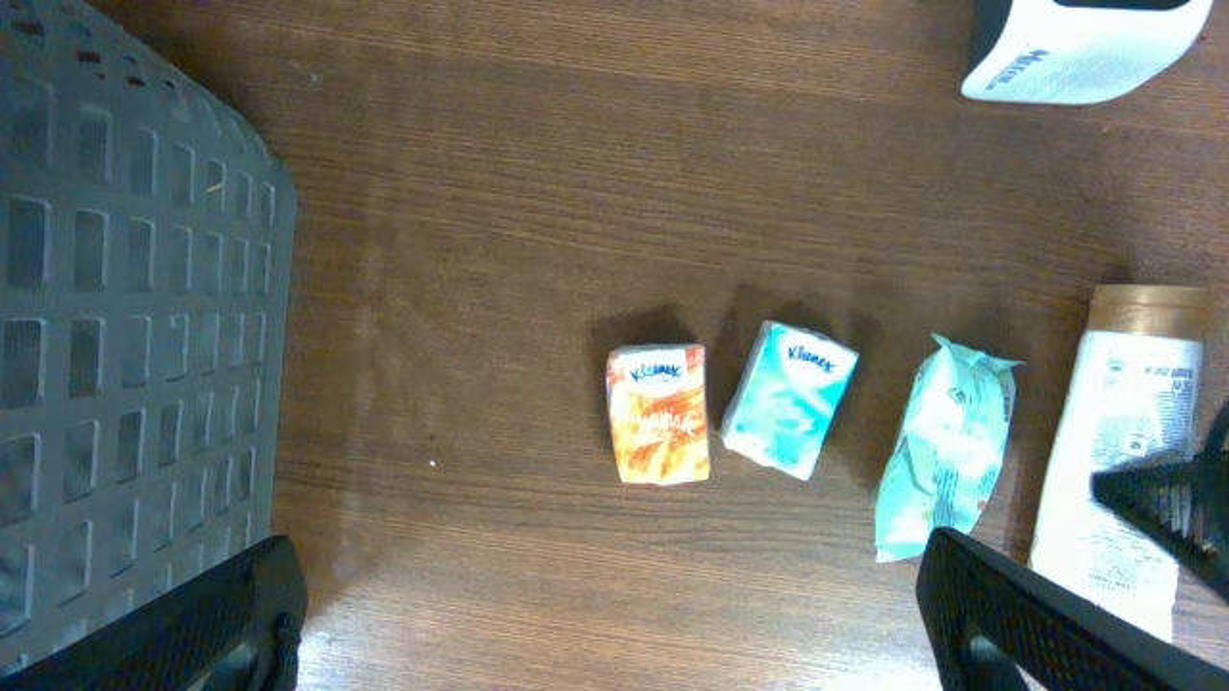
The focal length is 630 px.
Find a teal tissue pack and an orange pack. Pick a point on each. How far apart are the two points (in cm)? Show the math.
Teal tissue pack: pixel (799, 365), depth: about 33.8 cm
Orange pack: pixel (655, 373), depth: about 34.4 cm
Difference in the image plane: about 7.8 cm
Depth difference = 34.4 - 33.8 = 0.6 cm
Total distance = sqrt(difference in the image plane^2 + depth difference^2) = sqrt(7.8^2 + 0.6^2) = 7.8 cm
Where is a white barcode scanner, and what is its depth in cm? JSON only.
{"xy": [1064, 50], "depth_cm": 30.1}
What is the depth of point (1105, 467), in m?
0.319
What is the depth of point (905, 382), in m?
0.366
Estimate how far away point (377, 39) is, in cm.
36.9
